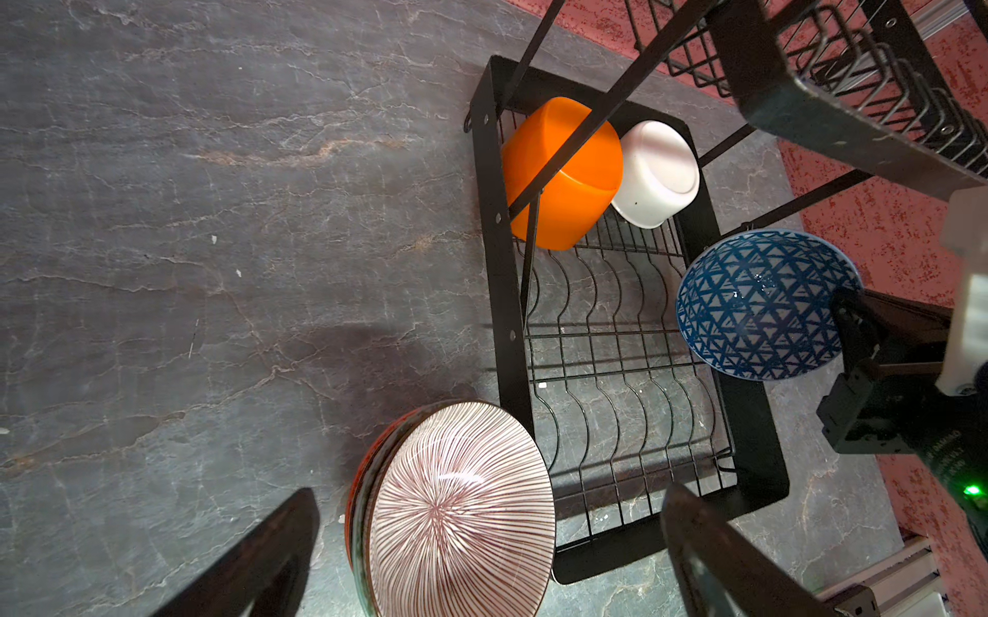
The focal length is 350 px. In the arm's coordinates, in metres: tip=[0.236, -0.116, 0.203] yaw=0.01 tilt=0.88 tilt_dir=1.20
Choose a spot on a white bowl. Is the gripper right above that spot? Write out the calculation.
White bowl: pixel (660, 185)
Where the gripper would land: (405, 467)
Offset right in the picture ≈ 0.243 m
Offset up in the picture ≈ 0.245 m
Picture right, in the arm's axes = (cos(yaw), sin(yaw)) = (cos(0.01), sin(0.01)) = (1.000, 0.010)
Picture up, in the arm's axes = (-sin(yaw), cos(yaw)) = (-0.010, 1.000)
Move = offset right × picture right + offset up × picture up = 0.243 × (1.000, 0.010) + 0.245 × (-0.010, 1.000) = (0.241, 0.247) m
Goal = tip + move = (0.236, -0.116) + (0.241, 0.247) = (0.477, 0.131) m
Length of the move = √(0.241² + 0.247²) = 0.345 m
Lined up (within 0.02 m)? 0.345 ≥ 0.02, so no
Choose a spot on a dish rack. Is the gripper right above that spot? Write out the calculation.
Dish rack: pixel (633, 418)
Where the gripper would land: (405, 467)
Offset right in the picture ≈ 0.240 m
Offset up in the picture ≈ 0.029 m
Picture right, in the arm's axes = (cos(yaw), sin(yaw)) = (cos(0.01), sin(0.01)) = (1.000, 0.010)
Picture up, in the arm's axes = (-sin(yaw), cos(yaw)) = (-0.010, 1.000)
Move = offset right × picture right + offset up × picture up = 0.240 × (1.000, 0.010) + 0.029 × (-0.010, 1.000) = (0.240, 0.031) m
Goal = tip + move = (0.236, -0.116) + (0.240, 0.031) = (0.476, -0.085) m
Length of the move = √(0.240² + 0.031²) = 0.242 m
Lined up (within 0.02 m)? 0.242 ≥ 0.02, so no
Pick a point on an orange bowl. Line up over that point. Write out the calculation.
Orange bowl: pixel (578, 194)
Where the gripper would land: (405, 467)
Offset right in the picture ≈ 0.121 m
Offset up in the picture ≈ 0.189 m
Picture right, in the arm's axes = (cos(yaw), sin(yaw)) = (cos(0.01), sin(0.01)) = (1.000, 0.010)
Picture up, in the arm's axes = (-sin(yaw), cos(yaw)) = (-0.010, 1.000)
Move = offset right × picture right + offset up × picture up = 0.121 × (1.000, 0.010) + 0.189 × (-0.010, 1.000) = (0.119, 0.190) m
Goal = tip + move = (0.236, -0.116) + (0.119, 0.190) = (0.355, 0.074) m
Length of the move = √(0.119² + 0.190²) = 0.224 m
Lined up to begin with (within 0.02 m)? 0.224 ≥ 0.02, so no
